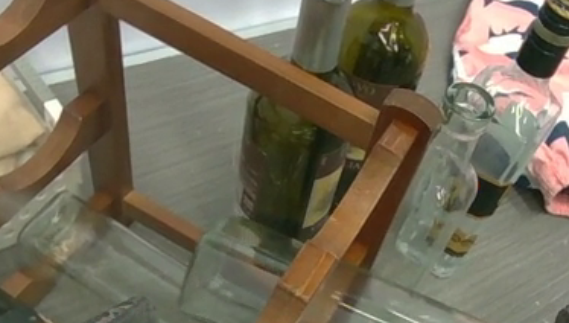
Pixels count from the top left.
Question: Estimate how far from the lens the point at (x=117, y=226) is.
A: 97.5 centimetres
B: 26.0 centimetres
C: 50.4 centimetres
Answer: C

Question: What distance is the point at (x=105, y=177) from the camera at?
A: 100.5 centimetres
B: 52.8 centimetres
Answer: B

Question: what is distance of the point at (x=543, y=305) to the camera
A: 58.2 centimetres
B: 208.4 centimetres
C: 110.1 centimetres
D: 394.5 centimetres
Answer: A

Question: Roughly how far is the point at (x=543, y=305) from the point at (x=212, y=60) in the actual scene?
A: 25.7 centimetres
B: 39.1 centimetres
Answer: B

